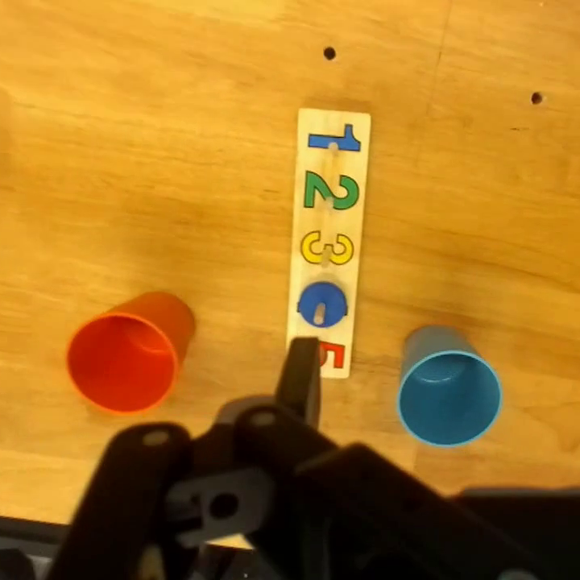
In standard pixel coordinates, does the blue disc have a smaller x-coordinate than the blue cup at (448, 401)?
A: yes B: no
A
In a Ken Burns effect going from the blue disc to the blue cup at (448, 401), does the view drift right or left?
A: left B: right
B
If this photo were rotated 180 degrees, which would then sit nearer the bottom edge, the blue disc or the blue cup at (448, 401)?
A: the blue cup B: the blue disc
B
